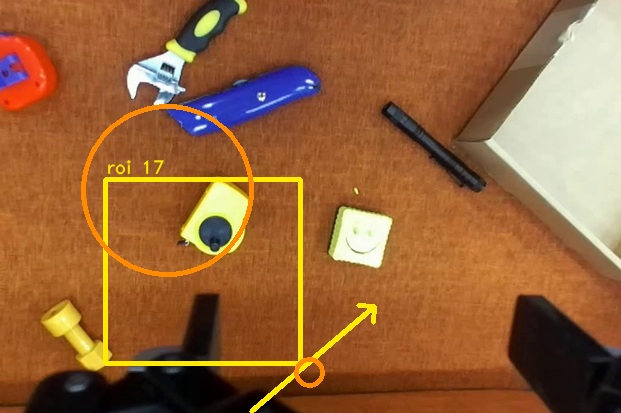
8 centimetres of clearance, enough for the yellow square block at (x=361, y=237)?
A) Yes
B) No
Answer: A) Yes
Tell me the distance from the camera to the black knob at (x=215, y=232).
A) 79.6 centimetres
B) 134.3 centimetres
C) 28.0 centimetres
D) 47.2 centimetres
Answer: D) 47.2 centimetres
